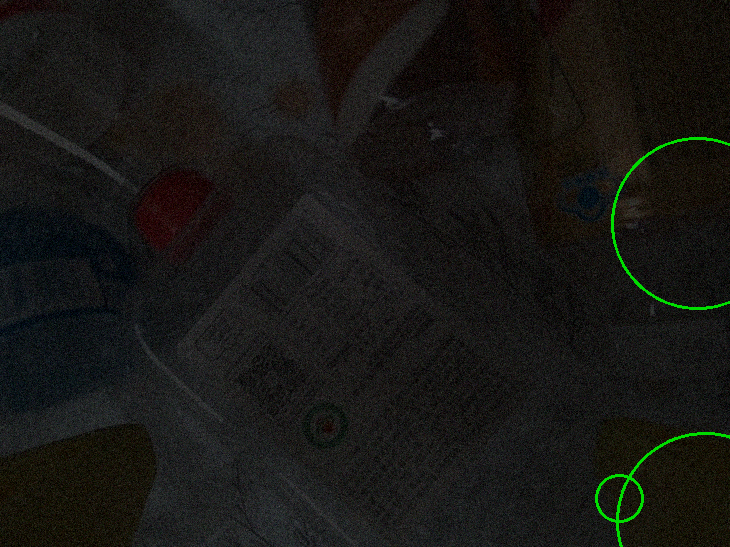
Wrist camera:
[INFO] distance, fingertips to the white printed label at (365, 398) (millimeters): 32
